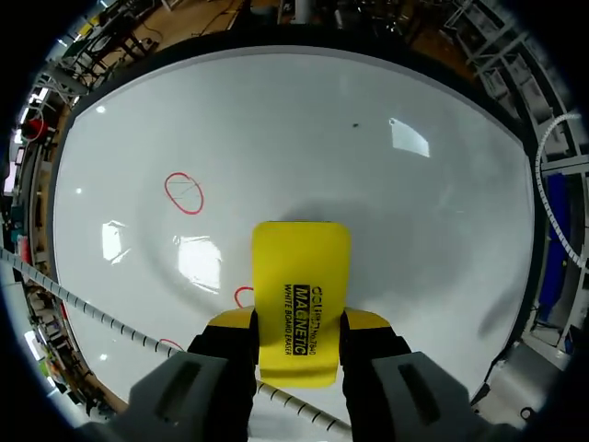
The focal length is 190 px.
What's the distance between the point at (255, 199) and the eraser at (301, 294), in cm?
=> 7.5 cm
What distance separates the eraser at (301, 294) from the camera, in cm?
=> 8.8 cm
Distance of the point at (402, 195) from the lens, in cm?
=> 13.4 cm
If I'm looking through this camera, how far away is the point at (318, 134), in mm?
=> 133 mm
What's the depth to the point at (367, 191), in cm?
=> 13.4 cm
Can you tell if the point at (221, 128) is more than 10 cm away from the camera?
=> yep
